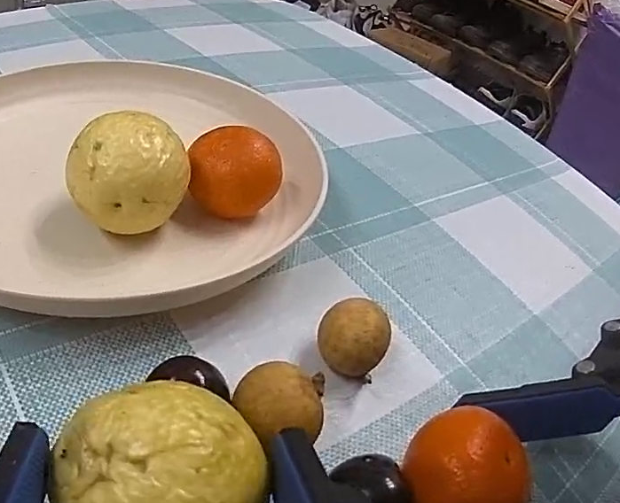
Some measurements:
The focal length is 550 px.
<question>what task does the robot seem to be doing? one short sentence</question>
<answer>It seems to be picking up fruit from the table and putting it on the plate.</answer>
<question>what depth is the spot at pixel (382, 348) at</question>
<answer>207 mm or so.</answer>
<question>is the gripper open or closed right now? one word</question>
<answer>Open</answer>
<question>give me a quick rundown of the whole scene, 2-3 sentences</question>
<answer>A round table with a teal and white checked cloth holds a cream plate with a wrinkled yellow-green fruit and an orange fruit on it. More fruit sits on the cloth near the gripper: another wrinkled yellow-green one, an orange one, two small brown ones and two dark round ones. Shelves with shoes and something purple are visible in the background.</answer>
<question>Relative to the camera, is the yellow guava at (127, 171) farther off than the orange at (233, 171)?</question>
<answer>no</answer>
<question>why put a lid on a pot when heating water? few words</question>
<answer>It boils faster</answer>
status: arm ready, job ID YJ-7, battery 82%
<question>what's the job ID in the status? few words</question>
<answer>YJ-7</answer>
